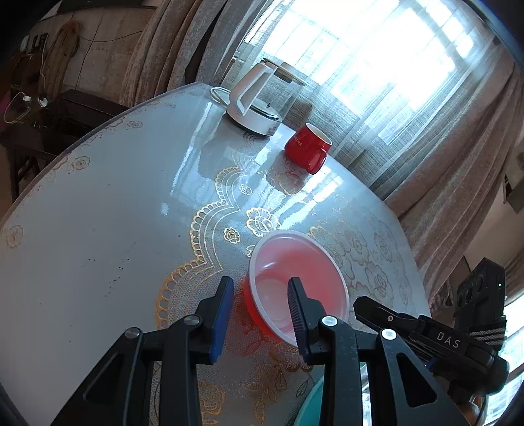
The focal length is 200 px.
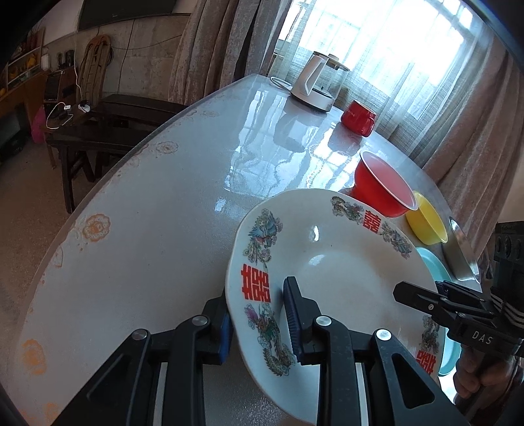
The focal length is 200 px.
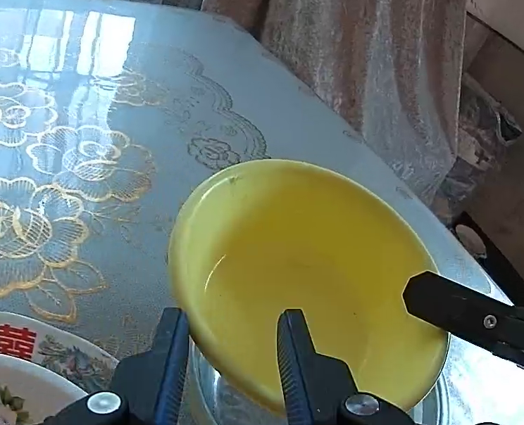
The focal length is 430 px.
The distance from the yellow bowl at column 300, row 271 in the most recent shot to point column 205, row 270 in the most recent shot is 0.048 metres.
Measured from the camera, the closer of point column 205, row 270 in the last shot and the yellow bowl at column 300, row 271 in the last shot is point column 205, row 270 in the last shot.
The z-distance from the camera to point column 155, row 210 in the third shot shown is 0.347 metres.
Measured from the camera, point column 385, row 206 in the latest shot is 0.194 metres away.
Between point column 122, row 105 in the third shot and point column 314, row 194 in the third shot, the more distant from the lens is point column 122, row 105 in the third shot.
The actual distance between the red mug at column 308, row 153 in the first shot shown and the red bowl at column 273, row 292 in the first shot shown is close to 0.317 metres.
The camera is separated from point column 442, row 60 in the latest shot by 1.290 metres.
